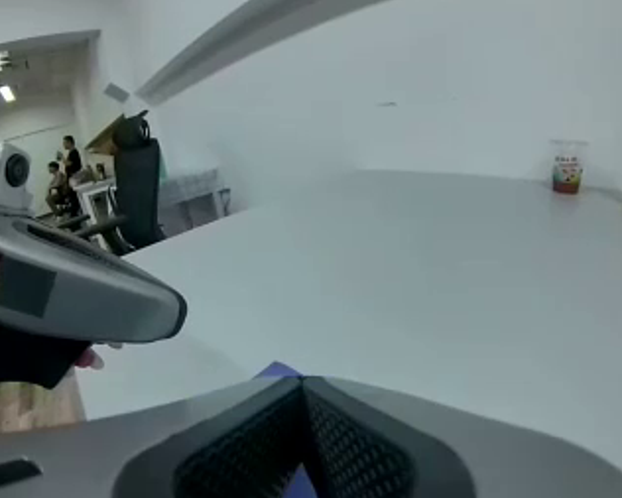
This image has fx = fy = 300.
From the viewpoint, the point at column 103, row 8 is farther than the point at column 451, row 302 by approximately 148cm.
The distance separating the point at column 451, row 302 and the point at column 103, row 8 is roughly 324cm.
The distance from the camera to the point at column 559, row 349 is 22cm.
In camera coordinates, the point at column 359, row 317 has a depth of 32cm.
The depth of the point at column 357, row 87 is 97cm.
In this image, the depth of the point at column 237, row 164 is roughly 170cm.
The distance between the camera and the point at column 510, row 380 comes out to 21cm.
